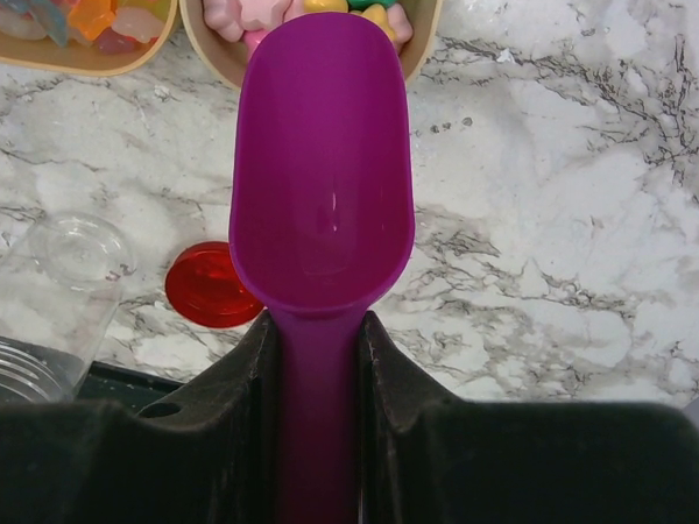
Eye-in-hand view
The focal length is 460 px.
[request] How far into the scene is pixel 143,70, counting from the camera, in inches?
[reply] It's 8.8 in away.
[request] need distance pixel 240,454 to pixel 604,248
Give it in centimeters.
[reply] About 32.0 cm.
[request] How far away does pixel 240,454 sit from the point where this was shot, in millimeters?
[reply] 72 mm.
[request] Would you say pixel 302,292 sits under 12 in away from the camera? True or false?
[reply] True
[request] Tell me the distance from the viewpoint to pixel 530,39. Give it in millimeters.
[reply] Depth: 234 mm.
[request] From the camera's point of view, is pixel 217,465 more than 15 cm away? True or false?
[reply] False
